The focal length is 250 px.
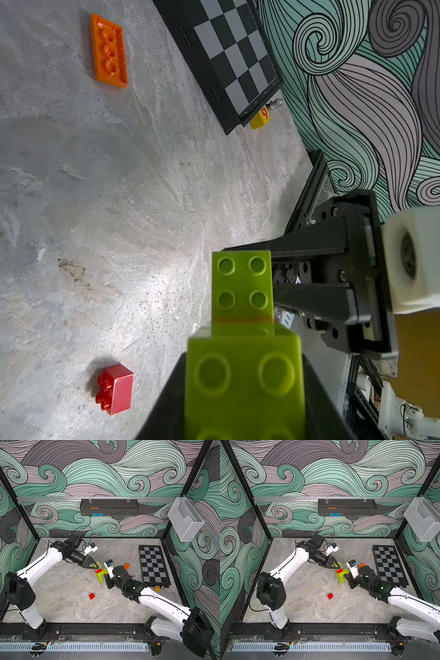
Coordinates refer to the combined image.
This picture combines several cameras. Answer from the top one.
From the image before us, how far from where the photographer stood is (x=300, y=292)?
0.153m

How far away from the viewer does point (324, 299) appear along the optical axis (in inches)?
5.76

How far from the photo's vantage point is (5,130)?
0.237 meters

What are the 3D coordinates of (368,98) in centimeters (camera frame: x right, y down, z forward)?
(34.0, -25.9, 53.9)

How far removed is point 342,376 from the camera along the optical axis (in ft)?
2.189

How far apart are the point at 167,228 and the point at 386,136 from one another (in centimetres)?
56.9

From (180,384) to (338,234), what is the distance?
5.01 inches

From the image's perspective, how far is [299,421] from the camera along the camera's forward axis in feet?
0.197

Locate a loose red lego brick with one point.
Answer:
(115,389)

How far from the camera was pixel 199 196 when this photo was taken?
37.5 centimetres

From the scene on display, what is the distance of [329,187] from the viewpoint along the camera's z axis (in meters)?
0.680

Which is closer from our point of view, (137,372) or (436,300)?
(436,300)

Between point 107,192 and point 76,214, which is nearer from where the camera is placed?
point 76,214

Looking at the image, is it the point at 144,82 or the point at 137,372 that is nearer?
the point at 137,372

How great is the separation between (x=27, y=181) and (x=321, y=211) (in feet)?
0.860

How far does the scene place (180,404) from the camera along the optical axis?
6.9 centimetres

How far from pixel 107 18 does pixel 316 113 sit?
490mm

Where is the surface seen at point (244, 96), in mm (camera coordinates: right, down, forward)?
(41, -186, 400)
